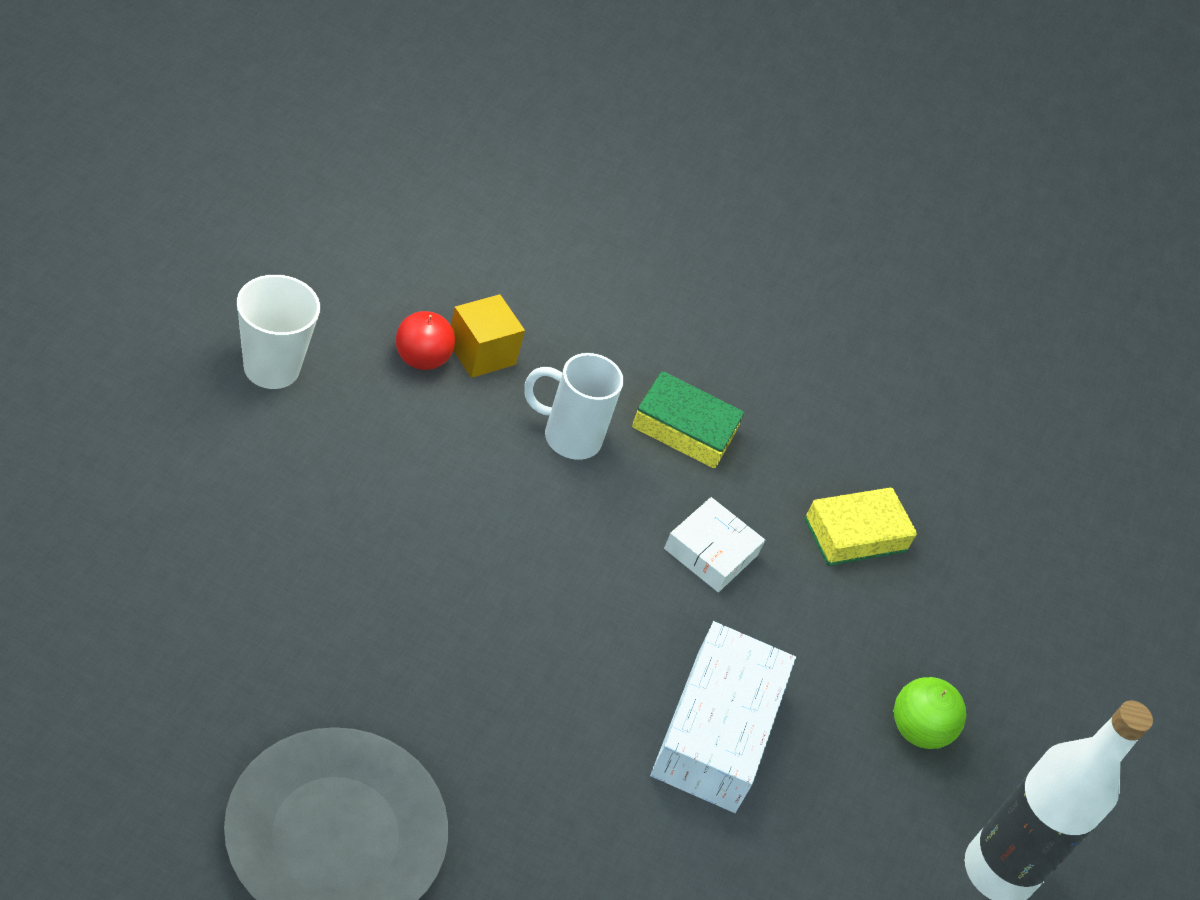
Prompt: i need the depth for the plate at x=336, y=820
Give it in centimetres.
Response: 159 cm.

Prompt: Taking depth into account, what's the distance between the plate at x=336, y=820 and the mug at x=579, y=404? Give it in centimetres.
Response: About 53 cm, straight-line.

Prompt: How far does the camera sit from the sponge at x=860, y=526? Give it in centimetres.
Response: It's about 191 cm away.

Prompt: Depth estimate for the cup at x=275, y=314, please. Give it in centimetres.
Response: It's 190 cm away.

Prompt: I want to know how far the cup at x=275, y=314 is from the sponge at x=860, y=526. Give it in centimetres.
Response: Around 69 cm, point to point.

